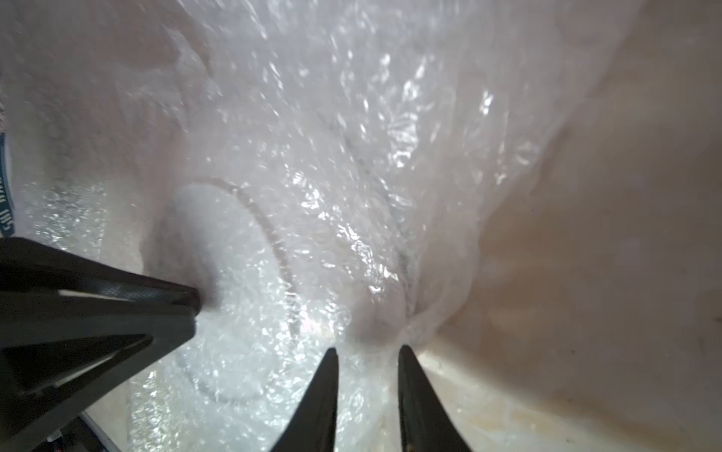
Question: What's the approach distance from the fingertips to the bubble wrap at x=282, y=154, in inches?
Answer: 1.9 inches

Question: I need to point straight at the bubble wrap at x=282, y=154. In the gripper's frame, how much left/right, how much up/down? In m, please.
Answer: 0.035 metres to the left; 0.064 metres up

